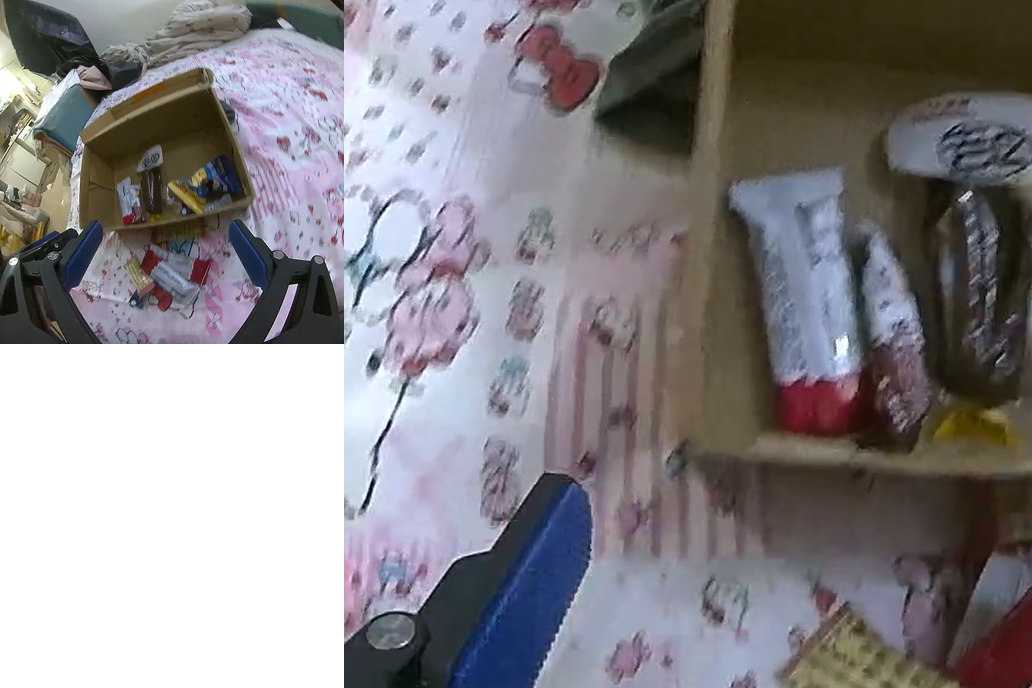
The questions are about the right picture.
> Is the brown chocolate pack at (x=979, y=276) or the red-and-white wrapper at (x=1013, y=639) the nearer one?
the red-and-white wrapper
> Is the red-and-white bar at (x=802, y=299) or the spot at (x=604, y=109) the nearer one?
the red-and-white bar at (x=802, y=299)
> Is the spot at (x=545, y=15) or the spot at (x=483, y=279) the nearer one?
the spot at (x=483, y=279)
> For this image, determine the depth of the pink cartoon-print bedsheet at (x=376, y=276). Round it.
27 cm
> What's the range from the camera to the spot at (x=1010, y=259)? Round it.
26 cm
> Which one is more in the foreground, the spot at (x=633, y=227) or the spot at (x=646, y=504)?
the spot at (x=646, y=504)
